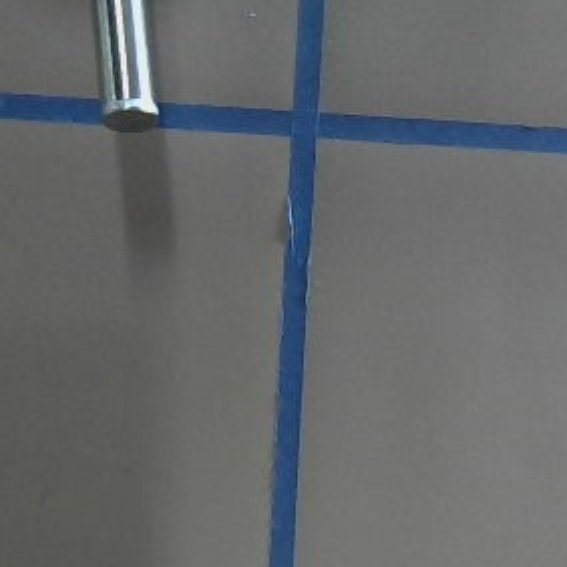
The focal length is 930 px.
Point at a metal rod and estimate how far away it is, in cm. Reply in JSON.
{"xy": [131, 109], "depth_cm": 30.0}
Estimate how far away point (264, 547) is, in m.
0.364
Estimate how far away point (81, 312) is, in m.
0.360
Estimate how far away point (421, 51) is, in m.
0.365
